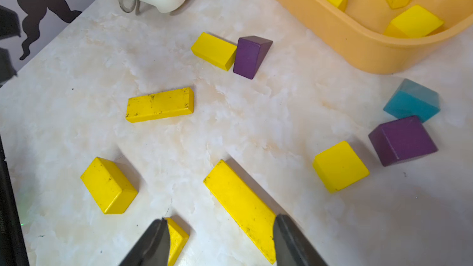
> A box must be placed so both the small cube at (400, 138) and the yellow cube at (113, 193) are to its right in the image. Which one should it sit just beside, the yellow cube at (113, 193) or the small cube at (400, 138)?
the yellow cube
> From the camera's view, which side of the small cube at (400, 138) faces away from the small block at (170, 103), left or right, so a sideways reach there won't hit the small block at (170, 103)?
right
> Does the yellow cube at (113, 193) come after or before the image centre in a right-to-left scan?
after
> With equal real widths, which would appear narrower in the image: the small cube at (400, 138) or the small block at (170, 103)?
the small block
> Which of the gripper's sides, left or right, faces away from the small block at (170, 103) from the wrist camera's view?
right
